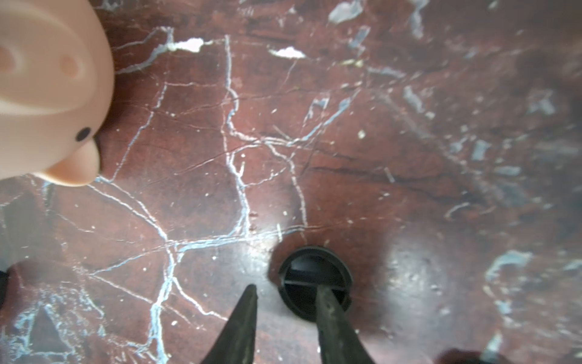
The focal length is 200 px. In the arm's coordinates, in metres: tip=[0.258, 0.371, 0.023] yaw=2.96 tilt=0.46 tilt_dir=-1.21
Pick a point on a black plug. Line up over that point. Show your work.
Black plug: pixel (314, 267)
Where the gripper would land: (290, 286)
Error right in the image ≈ 0.013 m
Error up in the image ≈ 0.009 m
Image right, in the arm's axes = (cos(yaw), sin(yaw)) = (cos(2.96), sin(2.96)) = (-0.984, 0.181)
Image up, in the arm's axes = (-sin(yaw), cos(yaw)) = (-0.181, -0.984)
Move = error right × image right + error up × image up = 0.013 × (-0.984, 0.181) + 0.009 × (-0.181, -0.984) = (-0.014, -0.007) m
Target = tip + move = (0.258, 0.371) + (-0.014, -0.007) = (0.244, 0.364) m
Distance to move = √((-0.014)² + (-0.007)²) = 0.016 m
Lined up before moving (within 0.02 m)? 0.016 < 0.02, so yes
